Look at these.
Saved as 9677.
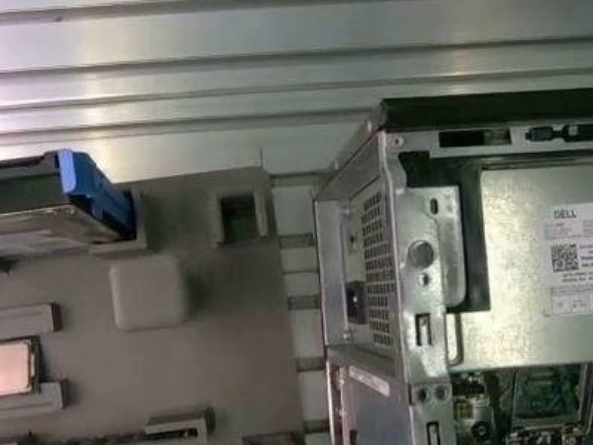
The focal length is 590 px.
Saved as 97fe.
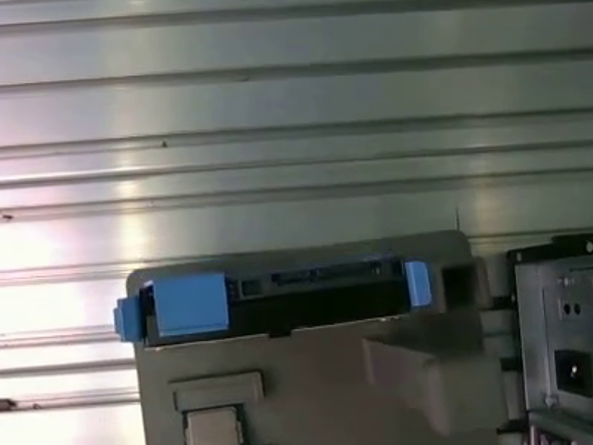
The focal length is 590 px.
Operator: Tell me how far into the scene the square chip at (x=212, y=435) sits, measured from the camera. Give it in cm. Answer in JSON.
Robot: {"estimate_cm": 34.1}
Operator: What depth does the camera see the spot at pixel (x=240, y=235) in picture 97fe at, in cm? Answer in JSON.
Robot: {"estimate_cm": 37.6}
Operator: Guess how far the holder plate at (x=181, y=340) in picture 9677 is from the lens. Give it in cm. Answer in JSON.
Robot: {"estimate_cm": 35.9}
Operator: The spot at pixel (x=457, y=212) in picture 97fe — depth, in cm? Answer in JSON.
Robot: {"estimate_cm": 39.7}
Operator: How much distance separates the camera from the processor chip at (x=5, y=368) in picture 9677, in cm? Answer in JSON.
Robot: {"estimate_cm": 33.3}
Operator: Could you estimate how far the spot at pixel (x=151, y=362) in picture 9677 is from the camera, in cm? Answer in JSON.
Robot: {"estimate_cm": 35.5}
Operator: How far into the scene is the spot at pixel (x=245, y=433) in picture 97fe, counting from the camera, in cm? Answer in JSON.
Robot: {"estimate_cm": 35.0}
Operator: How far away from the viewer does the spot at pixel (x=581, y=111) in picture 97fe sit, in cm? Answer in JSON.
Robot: {"estimate_cm": 42.2}
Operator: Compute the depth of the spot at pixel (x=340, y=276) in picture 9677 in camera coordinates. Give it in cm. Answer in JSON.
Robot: {"estimate_cm": 37.0}
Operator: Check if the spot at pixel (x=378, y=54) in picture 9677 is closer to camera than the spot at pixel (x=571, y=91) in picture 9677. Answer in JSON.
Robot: {"estimate": false}
